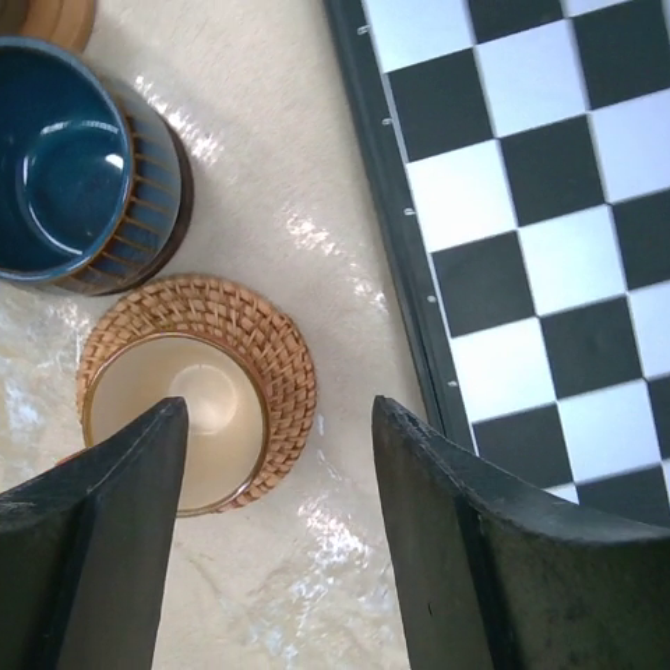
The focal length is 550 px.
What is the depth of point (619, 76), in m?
0.205
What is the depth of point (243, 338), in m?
0.237
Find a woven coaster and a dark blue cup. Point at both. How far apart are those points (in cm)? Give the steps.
Woven coaster: at (214, 310), depth ~ 23.6 cm
Dark blue cup: at (50, 182), depth ~ 23.0 cm
Gap in the image plane ~ 8.7 cm
Depth gap = 23.6 - 23.0 = 0.6 cm
Straight-line distance = sqrt(gap in the image plane**2 + depth gap**2) = sqrt(8.7**2 + 0.6**2) = 8.7 cm
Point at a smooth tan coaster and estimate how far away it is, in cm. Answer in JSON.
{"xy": [59, 21], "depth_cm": 22.5}
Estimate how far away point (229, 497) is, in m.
0.185
